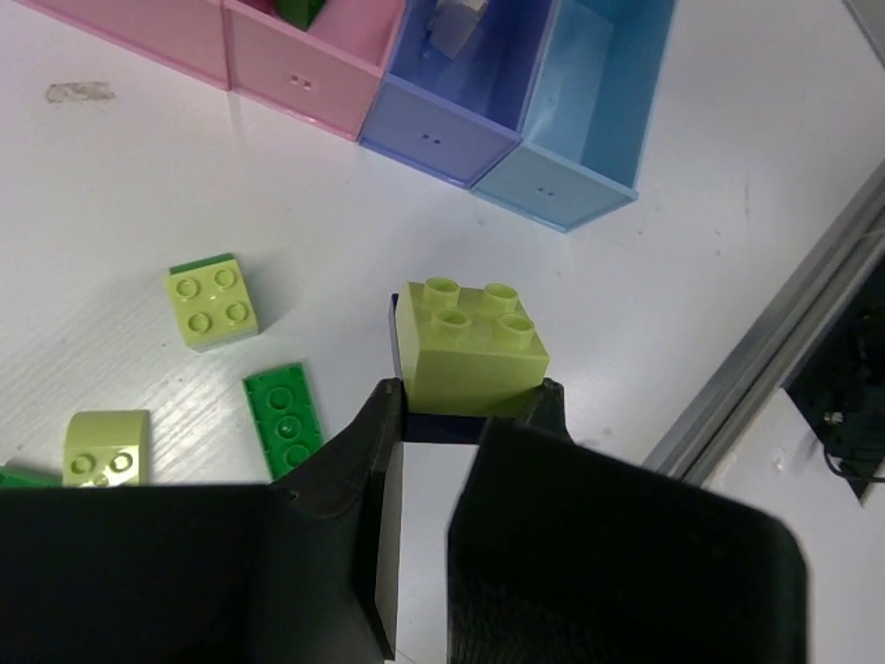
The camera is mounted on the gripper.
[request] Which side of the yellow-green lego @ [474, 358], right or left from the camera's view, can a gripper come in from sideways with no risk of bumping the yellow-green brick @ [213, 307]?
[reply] Right
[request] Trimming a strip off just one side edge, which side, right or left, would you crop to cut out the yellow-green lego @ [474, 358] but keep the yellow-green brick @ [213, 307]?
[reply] Right
